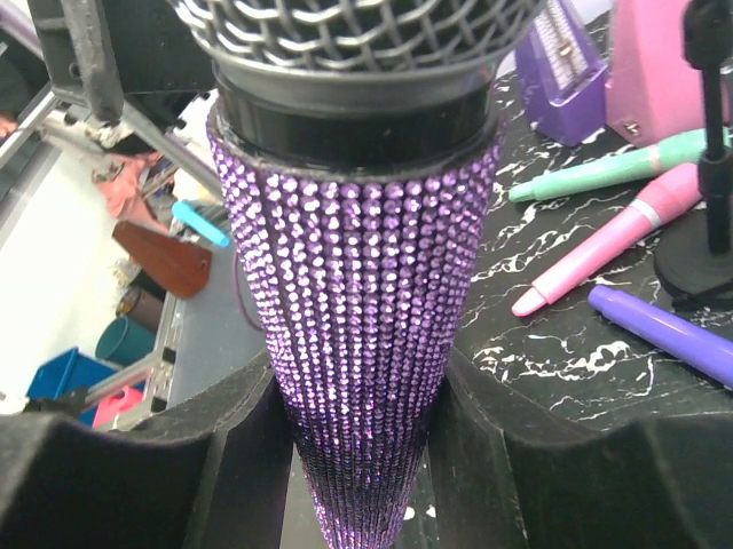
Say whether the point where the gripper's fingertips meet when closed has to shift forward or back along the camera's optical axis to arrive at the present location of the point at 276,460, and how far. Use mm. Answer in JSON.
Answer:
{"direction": "back", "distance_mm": 55}

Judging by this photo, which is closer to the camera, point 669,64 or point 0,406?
point 669,64

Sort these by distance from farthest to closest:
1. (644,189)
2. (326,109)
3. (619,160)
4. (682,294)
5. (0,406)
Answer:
(0,406) > (619,160) > (644,189) > (682,294) > (326,109)

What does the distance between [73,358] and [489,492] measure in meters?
2.47

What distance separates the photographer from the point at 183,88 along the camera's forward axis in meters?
0.19

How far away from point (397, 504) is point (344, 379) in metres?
0.08

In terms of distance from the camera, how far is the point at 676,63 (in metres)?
0.45

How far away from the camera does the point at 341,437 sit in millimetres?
103

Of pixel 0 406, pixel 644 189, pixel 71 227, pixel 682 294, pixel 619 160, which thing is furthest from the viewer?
pixel 71 227

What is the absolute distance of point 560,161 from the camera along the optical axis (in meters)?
0.61

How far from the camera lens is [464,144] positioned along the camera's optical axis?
5.9cm

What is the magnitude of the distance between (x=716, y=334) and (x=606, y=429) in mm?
125

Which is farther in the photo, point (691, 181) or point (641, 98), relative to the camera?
point (641, 98)

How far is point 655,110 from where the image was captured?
48.1 centimetres

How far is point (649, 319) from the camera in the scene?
0.41 metres

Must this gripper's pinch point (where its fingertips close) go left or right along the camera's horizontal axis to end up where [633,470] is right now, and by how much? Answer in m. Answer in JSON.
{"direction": "right", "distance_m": 0.022}

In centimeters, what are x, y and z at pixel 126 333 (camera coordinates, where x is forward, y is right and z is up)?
(224.8, -121.2, -27.4)

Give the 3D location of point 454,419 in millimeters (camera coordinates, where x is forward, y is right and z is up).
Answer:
(83, 16, -26)

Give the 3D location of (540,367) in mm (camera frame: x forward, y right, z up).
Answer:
(478, 185, -95)

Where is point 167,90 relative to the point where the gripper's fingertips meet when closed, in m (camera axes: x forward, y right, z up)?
(0.040, -0.083, 0.100)

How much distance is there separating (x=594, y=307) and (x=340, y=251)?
0.47 metres

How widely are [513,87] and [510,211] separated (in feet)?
0.86

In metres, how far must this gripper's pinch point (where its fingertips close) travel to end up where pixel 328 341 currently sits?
0.07

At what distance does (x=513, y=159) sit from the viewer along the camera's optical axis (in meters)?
0.66

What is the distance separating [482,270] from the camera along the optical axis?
1.921 ft

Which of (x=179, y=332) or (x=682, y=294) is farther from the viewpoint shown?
(x=179, y=332)

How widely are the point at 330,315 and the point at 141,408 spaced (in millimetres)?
913
